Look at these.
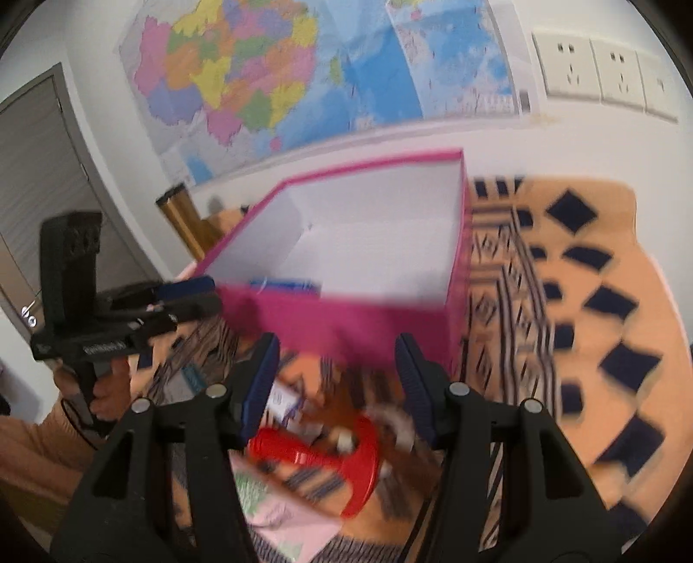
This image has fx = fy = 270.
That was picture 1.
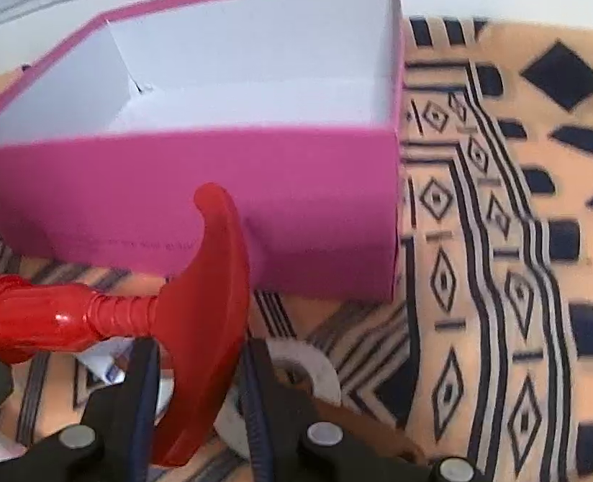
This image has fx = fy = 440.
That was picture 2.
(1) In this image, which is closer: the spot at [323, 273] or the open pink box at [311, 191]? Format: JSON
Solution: {"estimate": "open pink box at [311, 191]"}
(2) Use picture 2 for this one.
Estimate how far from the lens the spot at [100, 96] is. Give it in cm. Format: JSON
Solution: {"estimate_cm": 39.1}
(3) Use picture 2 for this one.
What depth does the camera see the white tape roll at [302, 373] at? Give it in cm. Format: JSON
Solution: {"estimate_cm": 19.8}
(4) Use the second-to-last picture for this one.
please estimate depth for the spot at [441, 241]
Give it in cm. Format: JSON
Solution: {"estimate_cm": 32.7}
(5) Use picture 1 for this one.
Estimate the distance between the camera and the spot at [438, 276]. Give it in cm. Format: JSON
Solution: {"estimate_cm": 28.8}
